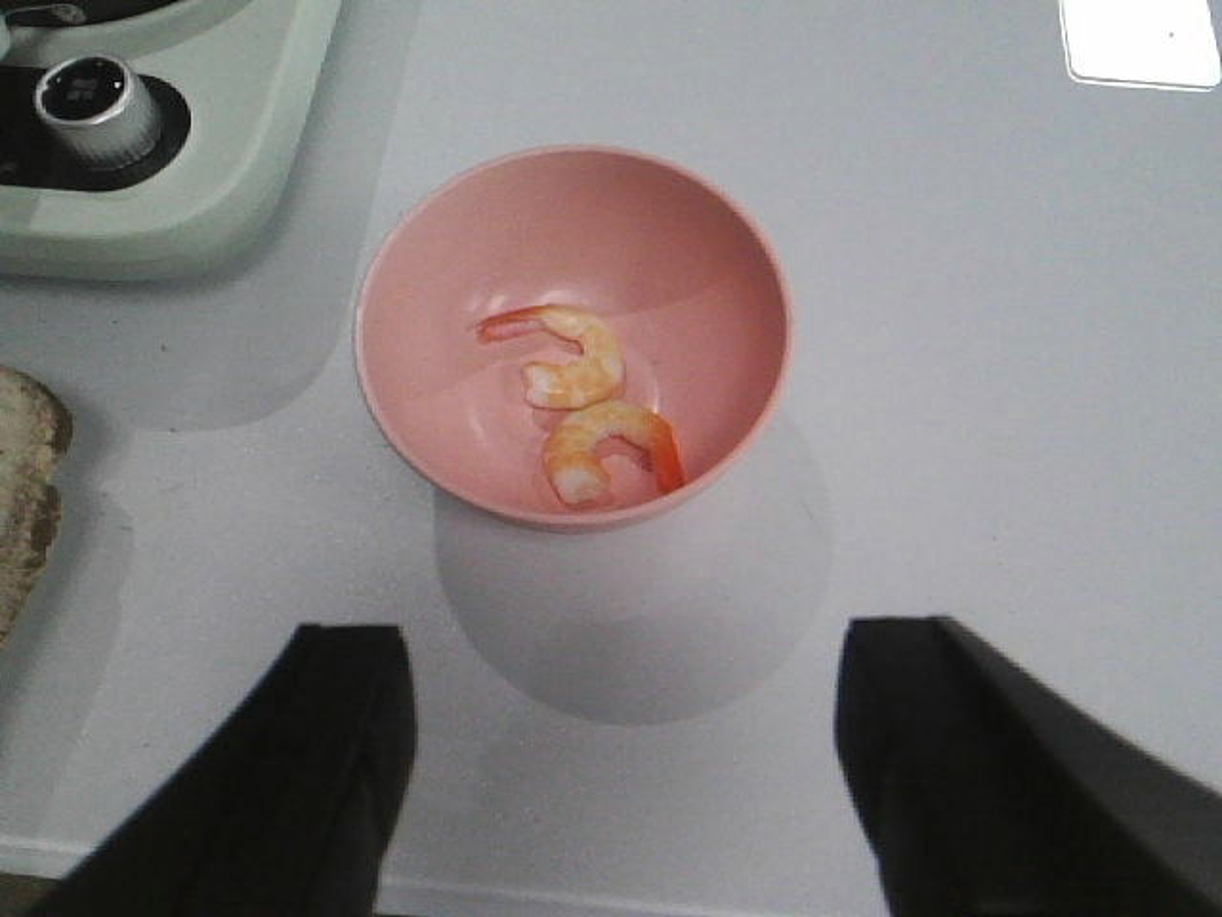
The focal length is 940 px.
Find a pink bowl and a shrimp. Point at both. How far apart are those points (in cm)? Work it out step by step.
Pink bowl: pixel (617, 234), depth ≈ 33.2 cm
Shrimp: pixel (587, 381), depth ≈ 33.3 cm
Offset across the image ≈ 5.3 cm
Depth offset = 33.3 - 33.2 = 0.1 cm
Total distance = √(offset across the image² + depth offset²) = √(5.3² + 0.1²) = 5.3 cm
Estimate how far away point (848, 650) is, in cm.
10.6
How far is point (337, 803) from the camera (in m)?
0.09
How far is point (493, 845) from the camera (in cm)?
28.3
